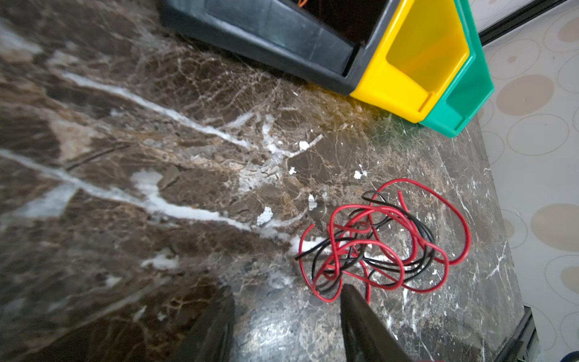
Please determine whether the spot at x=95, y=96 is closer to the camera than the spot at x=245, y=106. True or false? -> true
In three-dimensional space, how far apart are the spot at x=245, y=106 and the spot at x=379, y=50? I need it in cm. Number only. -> 9
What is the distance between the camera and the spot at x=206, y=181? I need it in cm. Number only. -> 10
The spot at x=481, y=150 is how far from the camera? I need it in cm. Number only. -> 54
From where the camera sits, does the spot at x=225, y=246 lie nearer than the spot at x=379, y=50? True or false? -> true
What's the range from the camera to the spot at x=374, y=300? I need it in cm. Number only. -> 17
